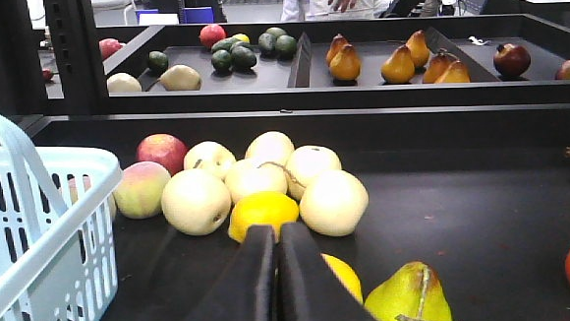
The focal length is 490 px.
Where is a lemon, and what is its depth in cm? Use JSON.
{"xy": [263, 213], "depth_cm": 57.0}
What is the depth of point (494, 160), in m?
0.78
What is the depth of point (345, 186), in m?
0.58
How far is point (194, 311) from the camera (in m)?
0.08
